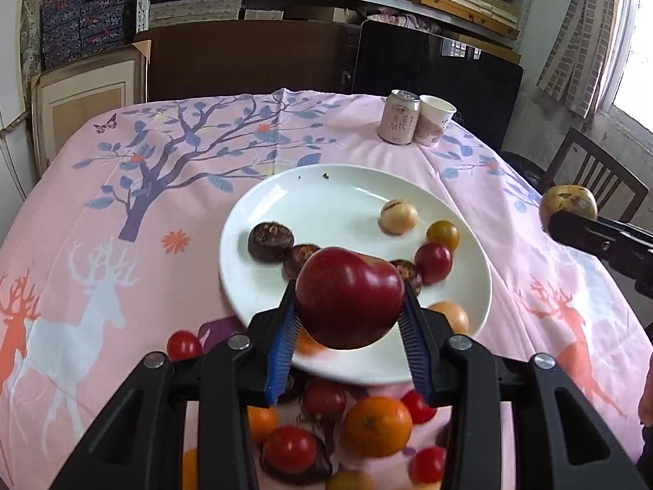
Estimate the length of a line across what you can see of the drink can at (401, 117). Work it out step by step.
Actual span ~ 6.3 cm
Edge pixels: (383, 112), (417, 122)
Span in pixels = sqrt((417 - 383)**2 + (122 - 112)**2) = 35 px
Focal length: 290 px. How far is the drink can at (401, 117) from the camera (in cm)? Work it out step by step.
Depth = focal length * actual span / span in pixels = 290 * 6.3 / 35 = 52.2 cm
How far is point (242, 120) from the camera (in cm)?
48.6
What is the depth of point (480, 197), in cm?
41.8
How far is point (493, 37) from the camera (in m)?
1.23
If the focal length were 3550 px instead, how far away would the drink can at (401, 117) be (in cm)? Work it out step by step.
Depth = focal length * actual span / span in pixels = 3550 * 6.3 / 35 = 639.0 cm
